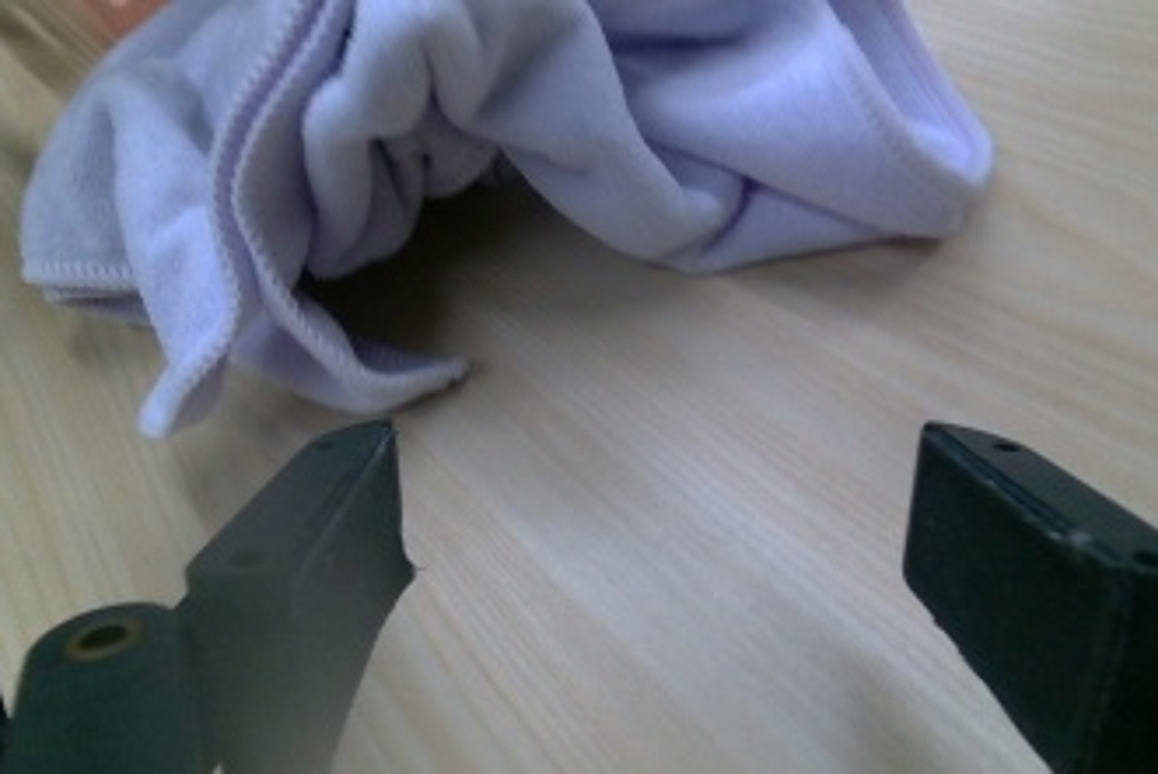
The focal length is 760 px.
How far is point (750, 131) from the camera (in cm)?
18.1
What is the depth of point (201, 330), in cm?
18.0
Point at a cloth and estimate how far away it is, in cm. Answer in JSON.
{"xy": [739, 131], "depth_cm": 18.2}
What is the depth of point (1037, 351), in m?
0.16
